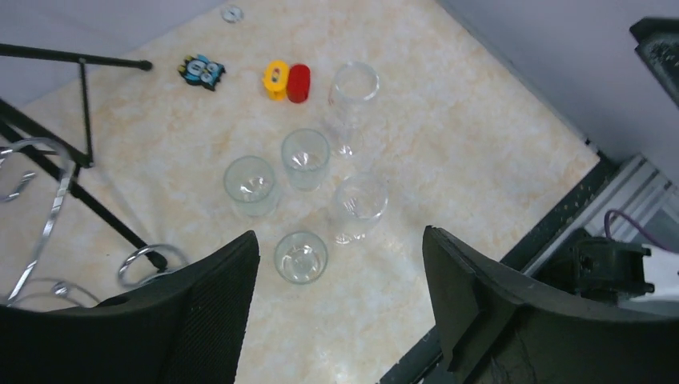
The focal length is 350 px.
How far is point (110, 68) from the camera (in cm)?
60.8
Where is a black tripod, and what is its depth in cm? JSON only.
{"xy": [18, 120], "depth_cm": 40.2}
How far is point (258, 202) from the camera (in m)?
0.501
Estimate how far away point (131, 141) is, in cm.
57.2
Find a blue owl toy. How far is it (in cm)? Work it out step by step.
Pixel: (201, 71)
Opposite edges: (183, 63), (219, 81)
Span in pixels = √((219 − 183)² + (81 − 63)²) = 40 px
True span ≈ 7.1 cm
Distance = focal length × true span / span in pixels = 350 × 7.1 / 40 = 62.1 cm
